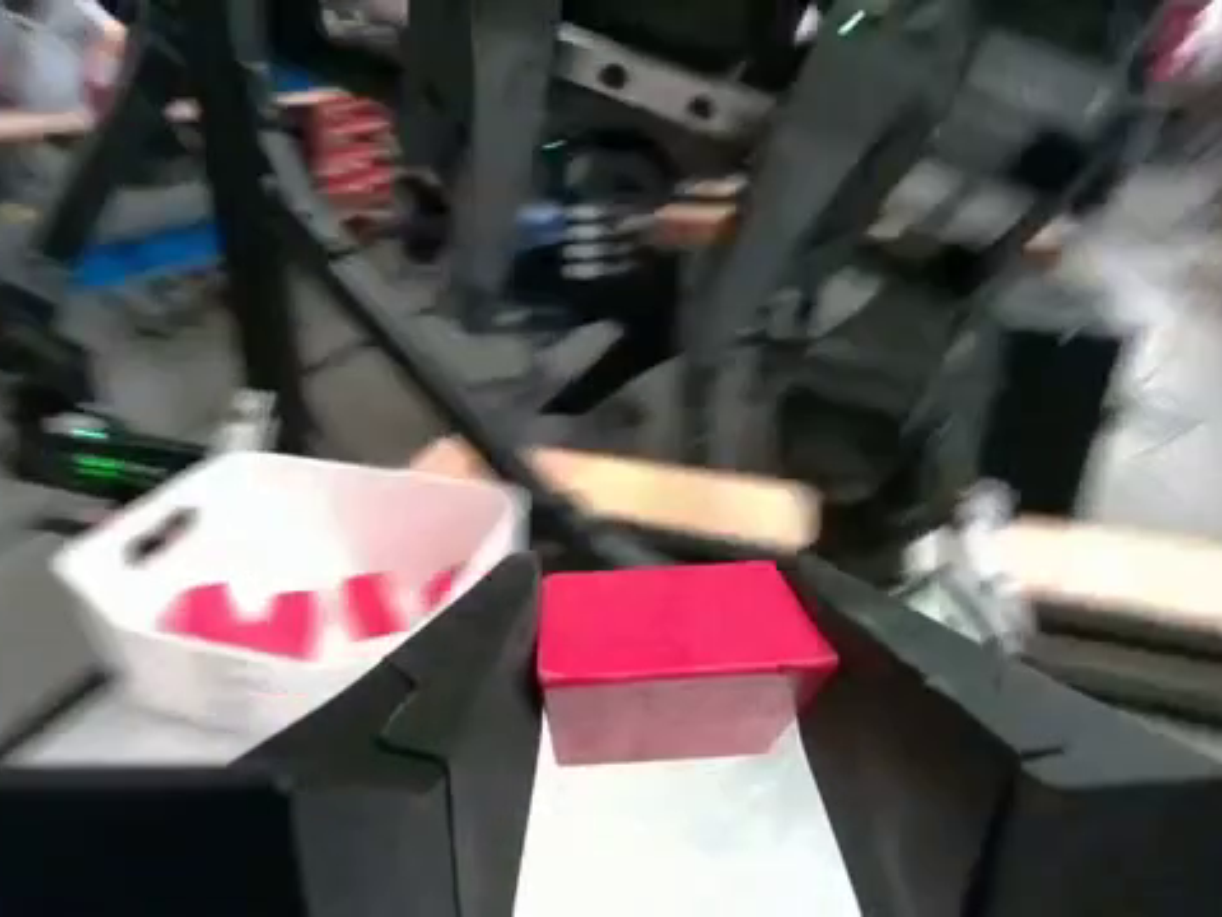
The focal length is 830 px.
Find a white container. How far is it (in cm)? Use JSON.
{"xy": [299, 523], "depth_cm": 49.1}
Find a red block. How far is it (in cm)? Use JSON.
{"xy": [688, 658], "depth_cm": 8.8}
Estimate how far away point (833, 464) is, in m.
0.40
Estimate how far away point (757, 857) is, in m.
0.34
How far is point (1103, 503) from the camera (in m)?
2.28
